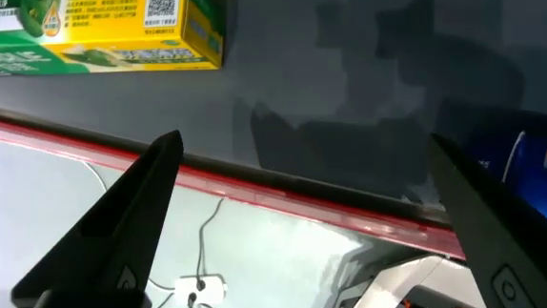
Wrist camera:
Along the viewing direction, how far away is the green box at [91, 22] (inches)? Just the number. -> 6.4
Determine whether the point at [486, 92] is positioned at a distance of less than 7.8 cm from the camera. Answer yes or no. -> No
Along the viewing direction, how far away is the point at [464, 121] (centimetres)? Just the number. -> 16.0
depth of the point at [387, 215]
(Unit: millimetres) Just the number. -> 172
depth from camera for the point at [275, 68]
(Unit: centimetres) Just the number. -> 18.4
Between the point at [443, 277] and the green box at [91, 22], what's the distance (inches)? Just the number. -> 33.3
